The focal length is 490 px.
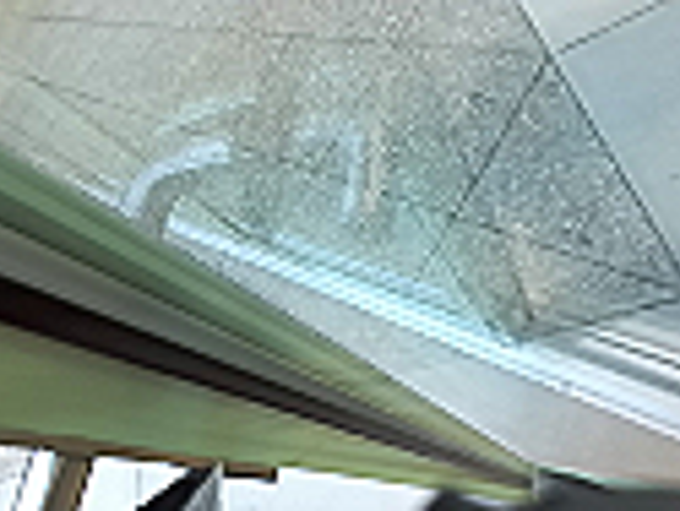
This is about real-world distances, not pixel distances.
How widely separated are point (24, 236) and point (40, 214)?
10mm

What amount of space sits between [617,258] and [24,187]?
998 millimetres

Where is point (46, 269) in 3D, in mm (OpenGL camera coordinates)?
(-84, -4, -135)

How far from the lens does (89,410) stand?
168mm

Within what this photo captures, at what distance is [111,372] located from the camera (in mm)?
161

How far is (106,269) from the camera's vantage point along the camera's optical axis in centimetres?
15.6

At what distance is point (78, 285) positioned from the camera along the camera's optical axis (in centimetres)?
14.4

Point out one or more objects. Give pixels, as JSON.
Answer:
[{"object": "handle", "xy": [176, 176]}]

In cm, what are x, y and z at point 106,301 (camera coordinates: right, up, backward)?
(-7.4, -1.5, -15.2)

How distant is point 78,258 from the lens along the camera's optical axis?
0.486 feet

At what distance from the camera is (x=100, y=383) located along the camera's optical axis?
6.39 inches

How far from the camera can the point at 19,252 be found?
0.129 metres

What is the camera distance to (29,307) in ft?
0.420

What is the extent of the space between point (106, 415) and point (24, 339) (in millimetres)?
54
